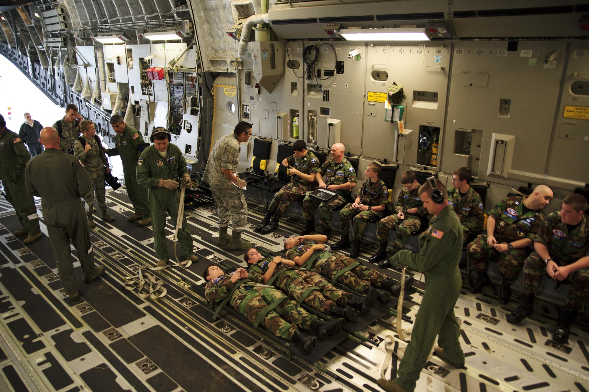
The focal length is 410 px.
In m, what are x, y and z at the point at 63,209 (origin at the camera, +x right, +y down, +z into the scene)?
(-2.60, 0.15, 4.66)

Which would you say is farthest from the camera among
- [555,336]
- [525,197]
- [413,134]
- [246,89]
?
[246,89]

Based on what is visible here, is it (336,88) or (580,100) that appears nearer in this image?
(580,100)

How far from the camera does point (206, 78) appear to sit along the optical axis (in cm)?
881

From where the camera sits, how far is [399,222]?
5.60 m

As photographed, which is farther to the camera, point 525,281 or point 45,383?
point 525,281

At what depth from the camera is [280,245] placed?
6258 millimetres

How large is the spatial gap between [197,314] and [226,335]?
20.9 inches

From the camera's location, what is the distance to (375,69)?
20.5 ft

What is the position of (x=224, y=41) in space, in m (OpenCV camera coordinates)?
(-1.41, -3.09, 8.29)

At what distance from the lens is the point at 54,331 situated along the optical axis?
432 centimetres

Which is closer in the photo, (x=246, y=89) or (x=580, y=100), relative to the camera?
(x=580, y=100)

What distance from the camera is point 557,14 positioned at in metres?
4.14

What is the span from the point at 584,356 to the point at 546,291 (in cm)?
88

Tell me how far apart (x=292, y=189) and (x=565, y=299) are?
12.9 feet

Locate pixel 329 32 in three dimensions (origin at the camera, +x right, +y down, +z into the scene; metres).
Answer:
(0.53, -2.43, 6.17)

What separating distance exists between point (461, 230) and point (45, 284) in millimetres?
4938

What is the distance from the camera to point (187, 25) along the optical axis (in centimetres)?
829

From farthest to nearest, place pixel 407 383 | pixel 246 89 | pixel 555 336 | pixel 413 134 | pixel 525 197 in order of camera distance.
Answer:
pixel 246 89, pixel 413 134, pixel 525 197, pixel 555 336, pixel 407 383

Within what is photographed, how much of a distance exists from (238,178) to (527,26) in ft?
12.8

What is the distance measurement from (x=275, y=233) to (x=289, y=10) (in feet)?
11.4

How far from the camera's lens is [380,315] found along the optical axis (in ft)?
14.3

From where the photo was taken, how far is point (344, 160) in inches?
254
